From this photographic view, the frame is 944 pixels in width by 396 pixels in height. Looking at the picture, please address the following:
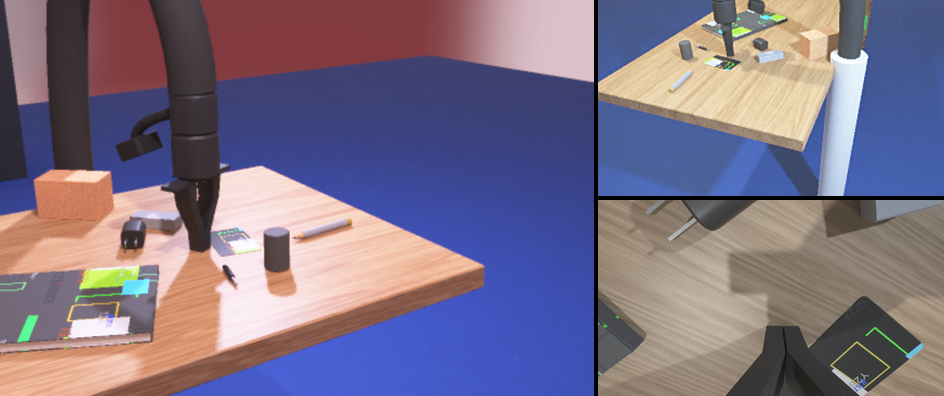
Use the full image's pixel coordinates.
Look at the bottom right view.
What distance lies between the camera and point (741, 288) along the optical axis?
0.395ft

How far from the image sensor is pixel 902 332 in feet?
0.428

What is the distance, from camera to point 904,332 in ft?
0.429

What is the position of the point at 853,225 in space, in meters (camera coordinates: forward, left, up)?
(0.109, -0.040, 0.035)

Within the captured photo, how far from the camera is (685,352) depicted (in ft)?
0.446

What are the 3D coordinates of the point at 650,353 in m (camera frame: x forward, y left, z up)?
(0.136, 0.074, -0.034)

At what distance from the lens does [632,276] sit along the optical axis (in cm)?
11.8

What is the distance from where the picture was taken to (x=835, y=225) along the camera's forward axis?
0.356 feet

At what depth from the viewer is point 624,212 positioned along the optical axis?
106 mm

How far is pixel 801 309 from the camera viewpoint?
0.412 ft

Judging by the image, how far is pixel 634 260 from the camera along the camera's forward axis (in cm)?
11.4

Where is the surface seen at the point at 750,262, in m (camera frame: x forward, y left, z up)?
(0.115, 0.011, 0.018)
